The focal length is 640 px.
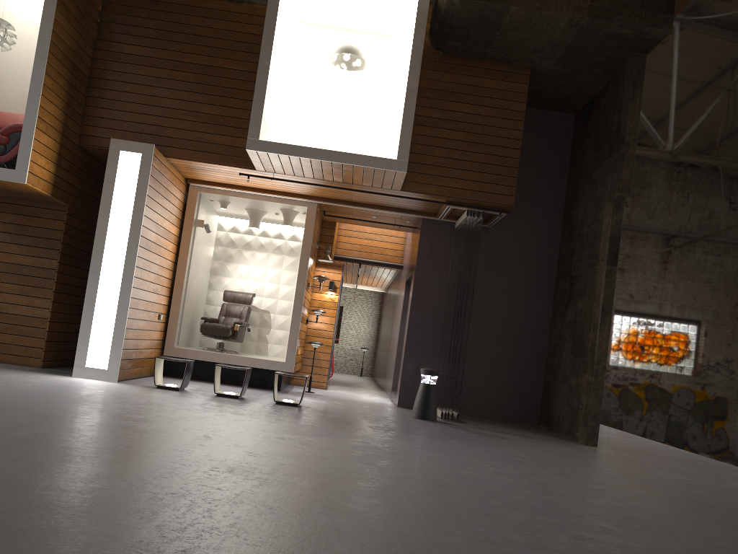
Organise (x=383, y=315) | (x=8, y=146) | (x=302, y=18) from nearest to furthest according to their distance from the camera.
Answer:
1. (x=8, y=146)
2. (x=302, y=18)
3. (x=383, y=315)

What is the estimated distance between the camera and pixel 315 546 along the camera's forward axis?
8.81 feet

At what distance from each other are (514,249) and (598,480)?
5.37m

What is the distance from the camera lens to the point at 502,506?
155 inches

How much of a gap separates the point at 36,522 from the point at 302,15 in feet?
28.7

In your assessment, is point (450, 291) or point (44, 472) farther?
point (450, 291)

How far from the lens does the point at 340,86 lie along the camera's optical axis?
9673 mm

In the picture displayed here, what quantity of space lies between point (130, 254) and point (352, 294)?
11.7m

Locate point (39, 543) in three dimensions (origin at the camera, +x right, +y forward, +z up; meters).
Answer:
(-1.19, 2.30, -0.84)

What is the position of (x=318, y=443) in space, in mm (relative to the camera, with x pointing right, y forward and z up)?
(-422, 5381, -1137)

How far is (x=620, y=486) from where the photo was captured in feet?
17.4

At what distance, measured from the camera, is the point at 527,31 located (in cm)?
806

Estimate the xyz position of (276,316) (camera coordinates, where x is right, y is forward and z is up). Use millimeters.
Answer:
(-1681, 11589, -134)

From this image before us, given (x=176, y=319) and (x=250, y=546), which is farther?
(x=176, y=319)

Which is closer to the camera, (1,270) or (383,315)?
(1,270)

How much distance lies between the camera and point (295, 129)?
31.5 feet

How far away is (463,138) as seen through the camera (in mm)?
8893

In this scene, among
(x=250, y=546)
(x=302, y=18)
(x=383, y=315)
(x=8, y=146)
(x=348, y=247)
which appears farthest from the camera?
(x=383, y=315)

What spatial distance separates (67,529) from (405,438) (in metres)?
4.31

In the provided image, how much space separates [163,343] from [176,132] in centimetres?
322

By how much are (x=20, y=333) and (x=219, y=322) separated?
10.7ft

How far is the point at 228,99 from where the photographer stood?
8.81 meters

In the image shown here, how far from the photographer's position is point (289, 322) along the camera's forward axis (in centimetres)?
1160
